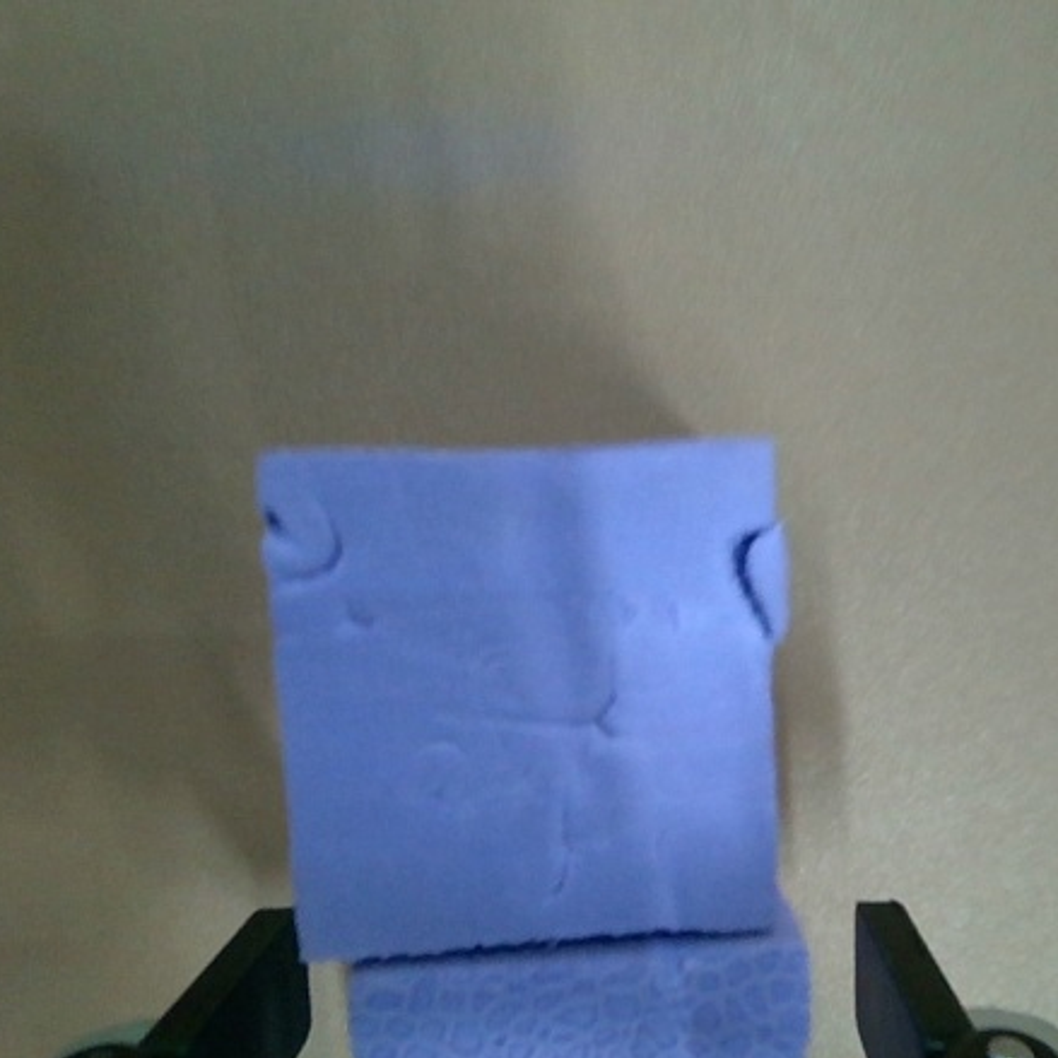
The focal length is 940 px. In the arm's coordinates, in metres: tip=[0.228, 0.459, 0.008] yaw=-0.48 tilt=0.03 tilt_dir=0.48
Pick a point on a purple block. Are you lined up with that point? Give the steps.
Purple block: at (656, 1042)
Spot straight below the gripper: (583, 921)
Gap right in the image ≈ 0.011 m
Gap up in the image ≈ 0.006 m, after correcting for the viewing angle (in raw pixels, the point is below the landing spot)
Image right, in the arm's axes = (cos(yaw), sin(yaw)) = (cos(-0.48), sin(-0.48)) = (0.887, -0.462)
Image up, in the arm's axes = (-sin(yaw), cos(yaw)) = (0.462, 0.887)
Move = gap right × image right + gap up × image up = 0.011 × (0.887, -0.462) + 0.006 × (0.462, 0.887) = (0.013, 0.000) m
Target = tip + move = (0.228, 0.459) + (0.013, 0.000) = (0.241, 0.459) m
Length of the move = √(0.013² + 0.000²) = 0.013 m
Lined up (within 0.02 m)? 0.013 < 0.02, so yes
